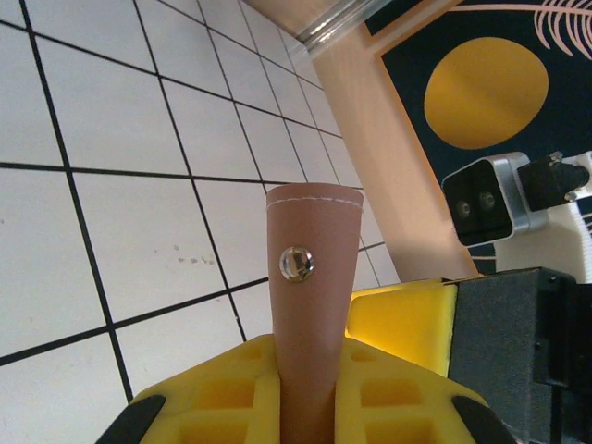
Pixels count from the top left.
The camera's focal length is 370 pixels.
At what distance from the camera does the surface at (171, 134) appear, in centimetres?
31
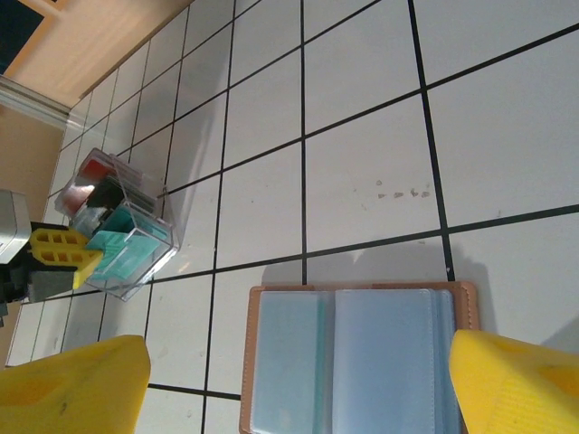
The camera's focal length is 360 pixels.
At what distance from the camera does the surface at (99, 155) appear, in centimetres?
37
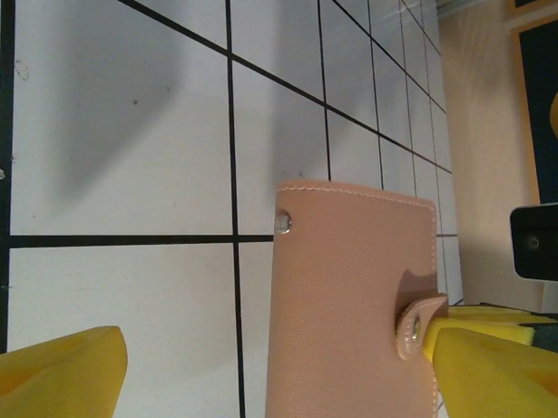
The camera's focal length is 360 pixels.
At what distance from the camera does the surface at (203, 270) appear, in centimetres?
17
